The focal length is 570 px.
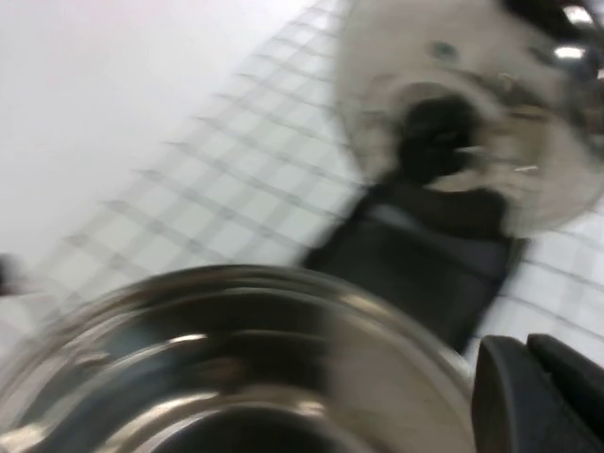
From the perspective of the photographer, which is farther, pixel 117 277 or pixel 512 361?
pixel 117 277

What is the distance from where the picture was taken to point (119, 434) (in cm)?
32.1

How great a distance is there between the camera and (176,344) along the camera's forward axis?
32.1 cm

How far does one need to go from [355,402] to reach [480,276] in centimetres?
22.6

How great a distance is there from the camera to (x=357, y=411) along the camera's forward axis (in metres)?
0.330

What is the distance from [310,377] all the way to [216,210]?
27.4 centimetres

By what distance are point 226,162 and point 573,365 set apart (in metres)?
0.552

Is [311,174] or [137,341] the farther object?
[311,174]

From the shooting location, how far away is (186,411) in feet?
1.110

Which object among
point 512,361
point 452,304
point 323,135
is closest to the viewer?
point 512,361

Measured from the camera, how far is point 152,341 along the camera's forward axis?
0.316 meters

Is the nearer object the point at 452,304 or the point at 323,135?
the point at 452,304

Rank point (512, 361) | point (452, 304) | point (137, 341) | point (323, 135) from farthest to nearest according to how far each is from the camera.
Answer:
point (323, 135) > point (452, 304) > point (137, 341) > point (512, 361)

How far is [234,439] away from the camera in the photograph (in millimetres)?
335

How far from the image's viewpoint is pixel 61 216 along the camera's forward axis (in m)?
0.544

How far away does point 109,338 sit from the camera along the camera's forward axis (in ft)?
0.997

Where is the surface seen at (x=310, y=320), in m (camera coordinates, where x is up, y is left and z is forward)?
(-0.045, -0.006, 0.318)

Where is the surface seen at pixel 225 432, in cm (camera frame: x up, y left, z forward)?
(-11.3, 4.3, 33.7)

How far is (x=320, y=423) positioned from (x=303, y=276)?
0.299ft

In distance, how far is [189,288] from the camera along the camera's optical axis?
1.023 feet

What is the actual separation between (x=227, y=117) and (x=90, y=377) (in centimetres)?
44.2

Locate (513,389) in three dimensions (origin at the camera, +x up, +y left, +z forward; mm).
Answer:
(-23, -33, 89)

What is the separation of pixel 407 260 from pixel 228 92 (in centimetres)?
34.5
